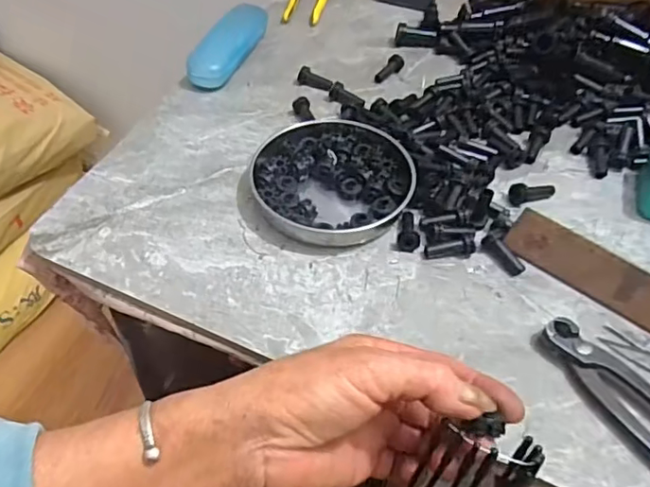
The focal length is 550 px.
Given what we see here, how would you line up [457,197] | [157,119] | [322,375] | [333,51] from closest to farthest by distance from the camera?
[322,375]
[457,197]
[157,119]
[333,51]

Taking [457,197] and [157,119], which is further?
[157,119]

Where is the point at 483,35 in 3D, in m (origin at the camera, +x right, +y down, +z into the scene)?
(0.176, -0.238, 0.667)

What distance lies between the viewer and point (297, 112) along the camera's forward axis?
58.6 cm

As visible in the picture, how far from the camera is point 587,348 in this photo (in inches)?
16.05

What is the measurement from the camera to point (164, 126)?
1.856 feet

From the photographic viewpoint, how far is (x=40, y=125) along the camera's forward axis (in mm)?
1106

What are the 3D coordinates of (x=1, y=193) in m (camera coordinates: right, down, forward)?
(-0.680, -0.106, 1.076)

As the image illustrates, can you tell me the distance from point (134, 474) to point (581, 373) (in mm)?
306

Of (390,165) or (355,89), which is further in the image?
(355,89)

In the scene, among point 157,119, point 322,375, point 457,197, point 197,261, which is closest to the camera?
point 322,375

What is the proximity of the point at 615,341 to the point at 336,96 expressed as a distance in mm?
344

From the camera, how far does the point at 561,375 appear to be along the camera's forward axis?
0.408 metres

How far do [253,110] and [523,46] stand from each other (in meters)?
0.317

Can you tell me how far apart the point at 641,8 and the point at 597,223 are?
1.183ft

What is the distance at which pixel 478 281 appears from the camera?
18.10 inches

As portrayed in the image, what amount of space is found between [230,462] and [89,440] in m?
0.065

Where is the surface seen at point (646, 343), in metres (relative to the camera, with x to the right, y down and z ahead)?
(0.223, 0.071, 0.432)

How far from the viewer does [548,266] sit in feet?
1.550

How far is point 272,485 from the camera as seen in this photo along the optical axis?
0.803 ft

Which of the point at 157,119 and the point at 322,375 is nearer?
the point at 322,375

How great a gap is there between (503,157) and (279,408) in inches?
15.53

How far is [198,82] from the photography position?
60.8cm
